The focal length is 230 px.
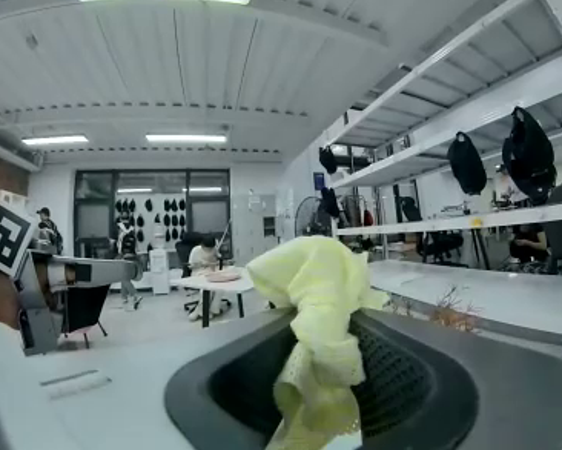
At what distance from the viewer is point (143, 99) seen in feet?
8.782

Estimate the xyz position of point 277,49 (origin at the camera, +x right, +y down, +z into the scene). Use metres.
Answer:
(-0.103, -1.780, 1.983)

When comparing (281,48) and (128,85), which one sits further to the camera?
(128,85)

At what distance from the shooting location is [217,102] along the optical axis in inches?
116.64

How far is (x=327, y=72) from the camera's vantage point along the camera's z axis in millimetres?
2348

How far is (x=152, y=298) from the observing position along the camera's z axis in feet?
12.809

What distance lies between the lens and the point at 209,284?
58.50 inches

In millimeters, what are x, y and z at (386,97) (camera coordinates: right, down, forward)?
(664, -820, 1241)

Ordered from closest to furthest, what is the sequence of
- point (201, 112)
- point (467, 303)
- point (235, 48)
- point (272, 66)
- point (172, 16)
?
point (467, 303), point (172, 16), point (235, 48), point (272, 66), point (201, 112)

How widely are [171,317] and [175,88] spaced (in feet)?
9.652

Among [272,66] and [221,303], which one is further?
[221,303]

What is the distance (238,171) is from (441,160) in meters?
3.698

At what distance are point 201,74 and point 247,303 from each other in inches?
123.53

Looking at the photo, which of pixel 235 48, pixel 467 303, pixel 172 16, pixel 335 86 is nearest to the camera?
pixel 467 303

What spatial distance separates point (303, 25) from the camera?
57.79 inches

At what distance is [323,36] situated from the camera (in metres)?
1.766

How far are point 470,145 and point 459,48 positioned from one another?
1.711ft

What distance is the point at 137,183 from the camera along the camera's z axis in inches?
167.18

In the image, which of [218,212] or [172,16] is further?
[218,212]

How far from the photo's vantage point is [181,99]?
2798 millimetres

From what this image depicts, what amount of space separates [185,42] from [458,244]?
378.0cm

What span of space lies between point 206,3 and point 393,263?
268.6 centimetres

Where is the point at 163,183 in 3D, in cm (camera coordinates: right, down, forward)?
(-230.6, -74.9, 434.4)
